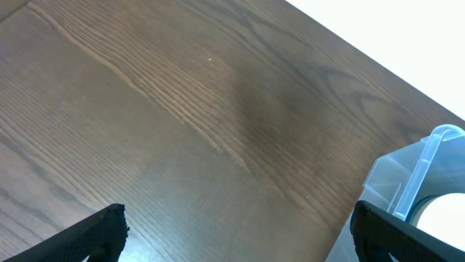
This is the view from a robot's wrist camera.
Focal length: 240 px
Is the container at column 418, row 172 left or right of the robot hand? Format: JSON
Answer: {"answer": "right"}
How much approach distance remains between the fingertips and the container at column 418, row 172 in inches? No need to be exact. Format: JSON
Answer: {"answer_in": 7}
